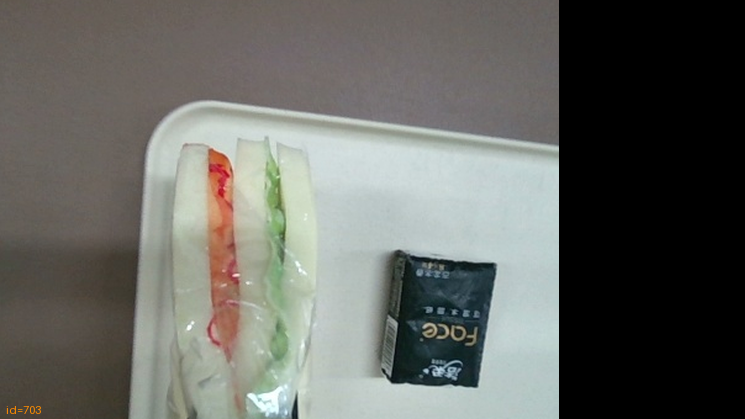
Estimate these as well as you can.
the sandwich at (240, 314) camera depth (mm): 140
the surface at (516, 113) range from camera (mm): 287
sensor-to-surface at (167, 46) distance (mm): 275
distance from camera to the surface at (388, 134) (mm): 282
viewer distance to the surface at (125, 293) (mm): 275
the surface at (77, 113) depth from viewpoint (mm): 272
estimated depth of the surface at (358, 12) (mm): 281
